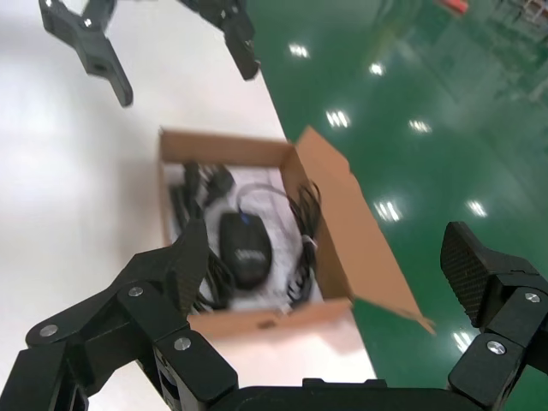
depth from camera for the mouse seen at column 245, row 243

Around 394 millimeters

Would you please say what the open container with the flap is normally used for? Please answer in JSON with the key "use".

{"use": "holding, storing or shipping items"}

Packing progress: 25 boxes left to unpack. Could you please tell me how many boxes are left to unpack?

25 boxes

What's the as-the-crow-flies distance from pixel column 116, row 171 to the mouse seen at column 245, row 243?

Around 179 millimeters

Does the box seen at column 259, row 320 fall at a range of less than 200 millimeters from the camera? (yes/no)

No

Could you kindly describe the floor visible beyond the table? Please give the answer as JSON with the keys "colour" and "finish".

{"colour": "green", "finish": "shiny, reflecting the lights"}

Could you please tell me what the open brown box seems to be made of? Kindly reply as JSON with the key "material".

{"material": "cardboard"}

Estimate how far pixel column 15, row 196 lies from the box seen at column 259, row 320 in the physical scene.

Around 277 millimeters

